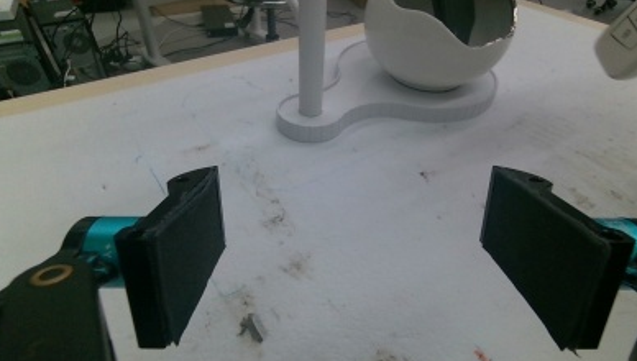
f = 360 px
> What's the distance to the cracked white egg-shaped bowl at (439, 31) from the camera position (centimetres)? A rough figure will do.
27 centimetres
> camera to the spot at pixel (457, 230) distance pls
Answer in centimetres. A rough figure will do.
23 centimetres
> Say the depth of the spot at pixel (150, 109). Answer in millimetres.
321 millimetres
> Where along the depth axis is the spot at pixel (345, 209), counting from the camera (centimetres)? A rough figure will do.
24 centimetres
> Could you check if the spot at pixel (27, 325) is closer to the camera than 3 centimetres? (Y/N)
N
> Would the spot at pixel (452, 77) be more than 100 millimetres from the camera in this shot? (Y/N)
Y
